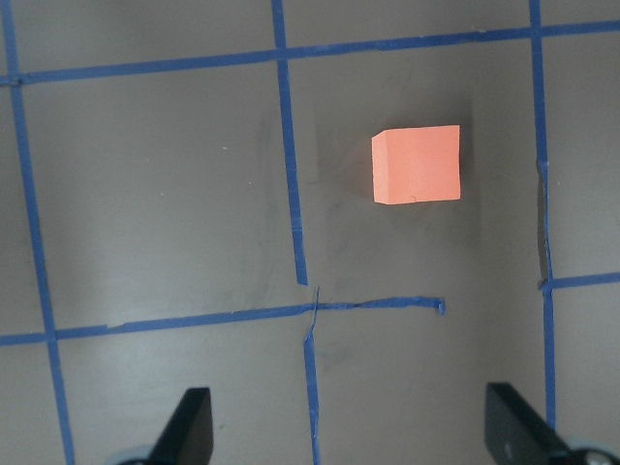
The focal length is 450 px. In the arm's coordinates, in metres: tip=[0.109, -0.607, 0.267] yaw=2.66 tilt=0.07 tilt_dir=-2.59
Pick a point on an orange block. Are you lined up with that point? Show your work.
Orange block: at (414, 159)
Going straight down, the gripper lands at: (317, 283)
Offset right in the picture: about 0.078 m
Offset up in the picture: about 0.107 m
Picture right, in the arm's axes = (cos(yaw), sin(yaw)) = (cos(2.66), sin(2.66)) = (-0.886, 0.463)
Picture up, in the arm's axes = (-sin(yaw), cos(yaw)) = (-0.463, -0.886)
Move = offset right * picture right + offset up * picture up = 0.078 * (-0.886, 0.463) + 0.107 * (-0.463, -0.886) = (-0.119, -0.059) m
Goal = tip + move = (0.109, -0.607) + (-0.119, -0.059) = (-0.010, -0.666) m
Distance to move = sqrt((-0.119)^2 + (-0.059)^2) = 0.133 m
Lined up (within 0.02 m)? 0.133 >= 0.02, so no
